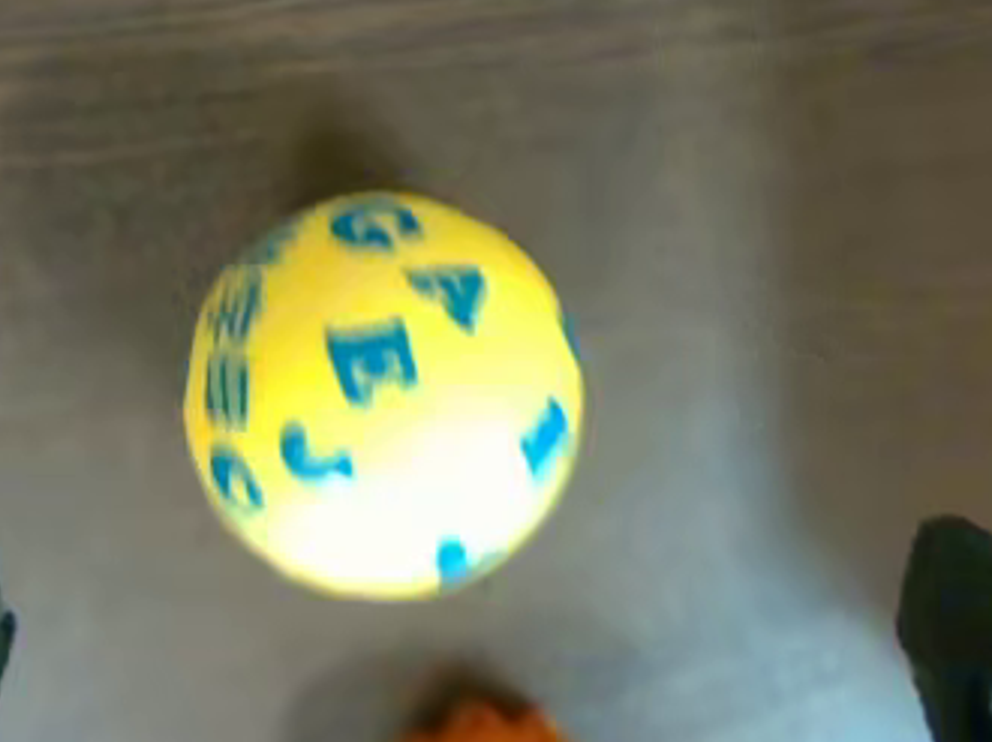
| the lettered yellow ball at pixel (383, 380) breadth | 61 millimetres |
